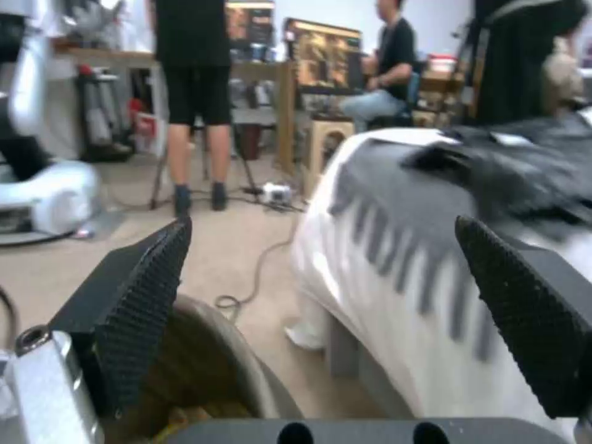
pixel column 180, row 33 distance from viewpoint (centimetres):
161.2
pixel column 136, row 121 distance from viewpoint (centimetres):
291.7
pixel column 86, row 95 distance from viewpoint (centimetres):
255.7
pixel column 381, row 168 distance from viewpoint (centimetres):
60.0
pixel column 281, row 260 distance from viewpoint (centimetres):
149.5
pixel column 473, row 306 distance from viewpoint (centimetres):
37.3
